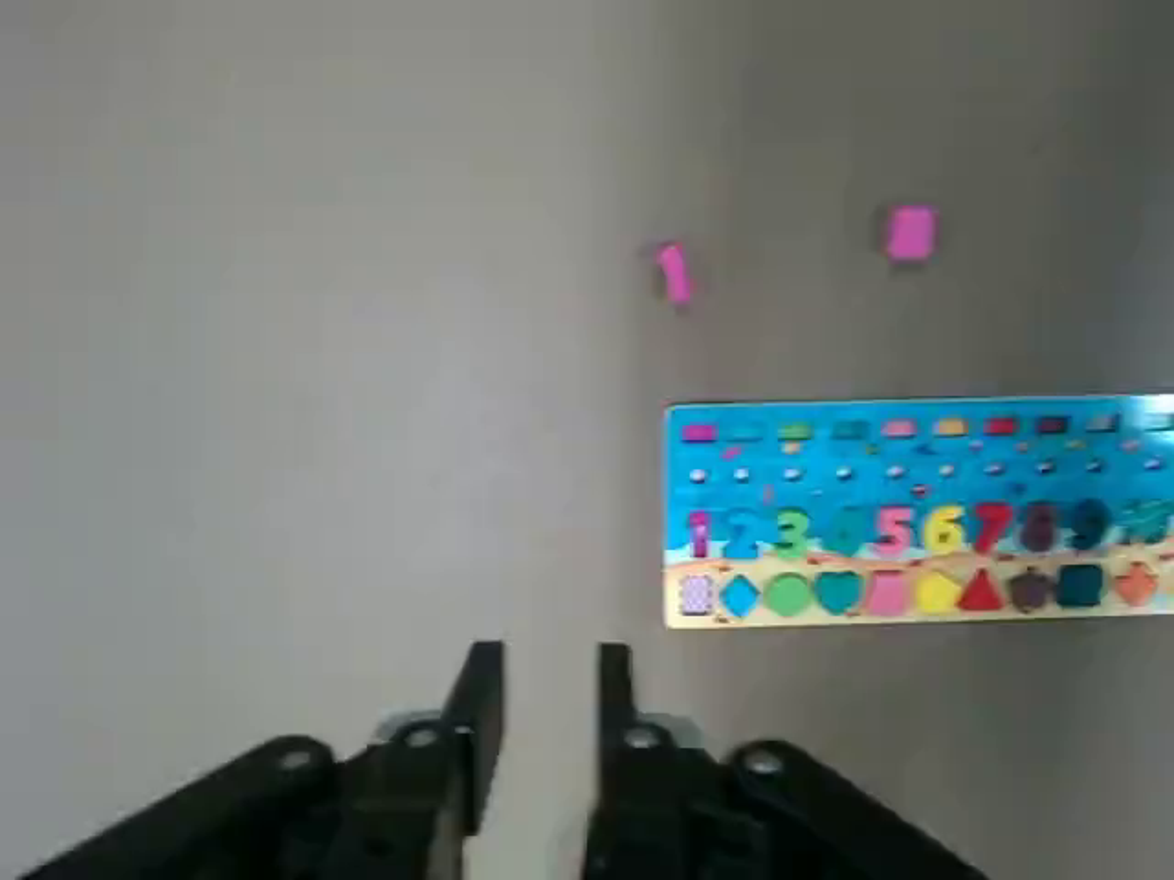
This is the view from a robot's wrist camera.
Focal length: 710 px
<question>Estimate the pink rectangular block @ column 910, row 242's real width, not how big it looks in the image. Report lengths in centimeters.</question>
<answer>roughly 3.3cm</answer>
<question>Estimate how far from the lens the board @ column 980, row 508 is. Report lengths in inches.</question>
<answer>It's about 21.4in away.</answer>
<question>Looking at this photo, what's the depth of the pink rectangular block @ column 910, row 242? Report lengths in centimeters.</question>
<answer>About 48.6cm.</answer>
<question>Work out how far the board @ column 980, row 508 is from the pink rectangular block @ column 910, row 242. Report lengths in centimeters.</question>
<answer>The distance is about 21.2cm.</answer>
